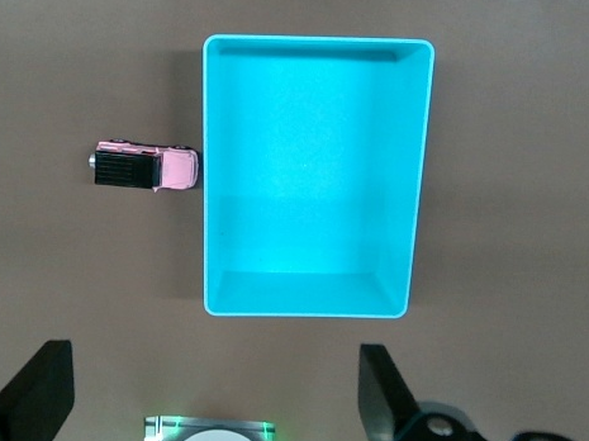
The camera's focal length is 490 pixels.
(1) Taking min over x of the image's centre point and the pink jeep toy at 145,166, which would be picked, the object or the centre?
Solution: the object
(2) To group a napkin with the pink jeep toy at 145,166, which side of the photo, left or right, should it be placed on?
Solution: left
